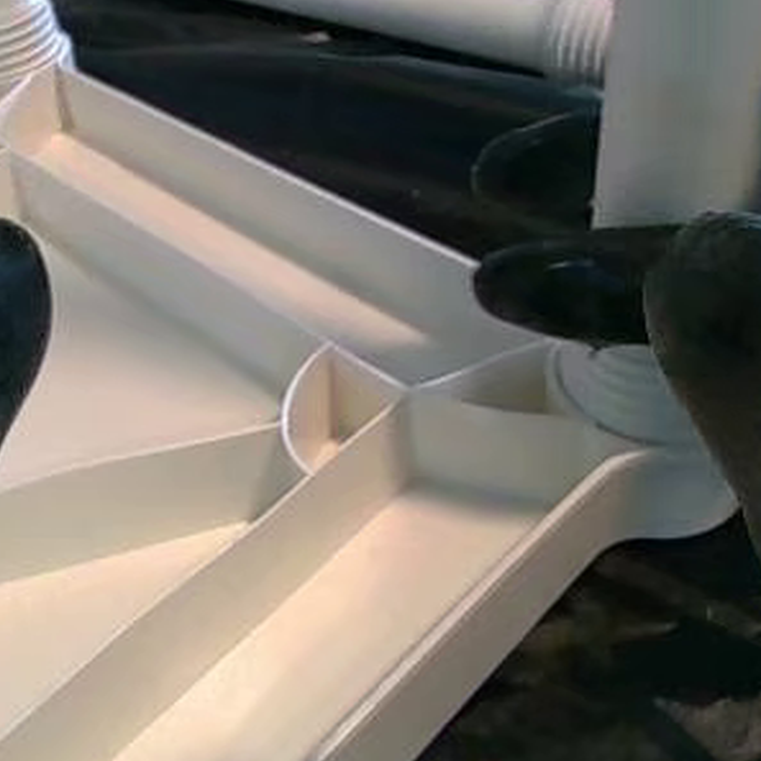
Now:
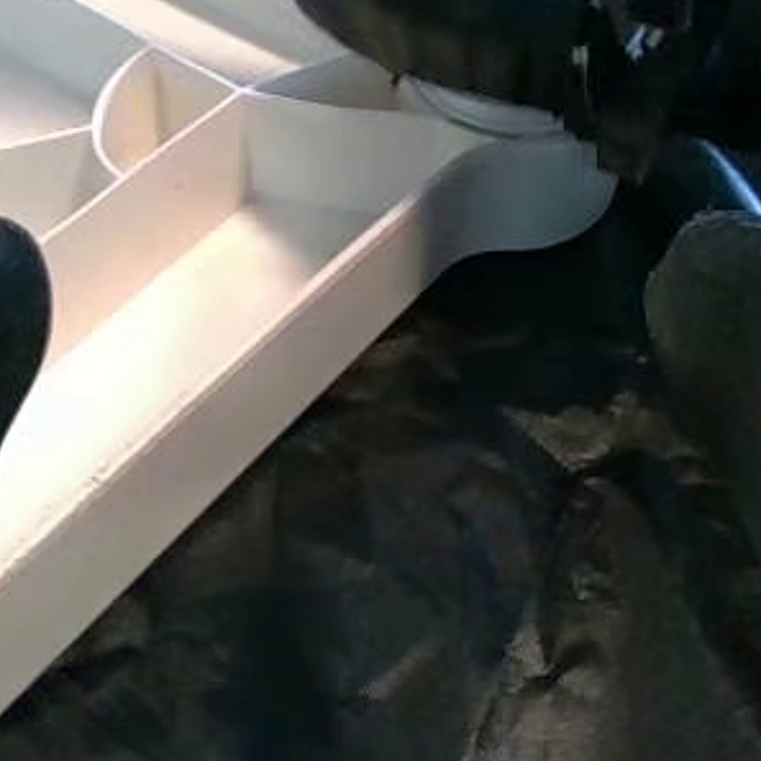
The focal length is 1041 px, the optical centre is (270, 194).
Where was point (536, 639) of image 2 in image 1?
out of view
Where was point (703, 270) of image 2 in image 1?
on the gripper
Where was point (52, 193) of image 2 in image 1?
[246, 482]
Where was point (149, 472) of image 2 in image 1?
[346, 760]
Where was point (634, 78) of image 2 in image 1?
hidden
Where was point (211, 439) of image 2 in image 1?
[396, 727]
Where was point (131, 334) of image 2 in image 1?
[314, 613]
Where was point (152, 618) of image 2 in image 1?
out of view
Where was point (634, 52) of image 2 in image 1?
hidden
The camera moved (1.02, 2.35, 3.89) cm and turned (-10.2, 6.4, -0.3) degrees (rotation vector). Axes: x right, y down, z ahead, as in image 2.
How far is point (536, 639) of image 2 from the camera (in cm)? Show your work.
In image 1: out of view, so can't triangulate
Depth ≈ 16.4 cm
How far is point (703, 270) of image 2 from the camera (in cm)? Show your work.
In image 1: it moves with the camera, so can't triangulate
Depth ≈ 9.3 cm
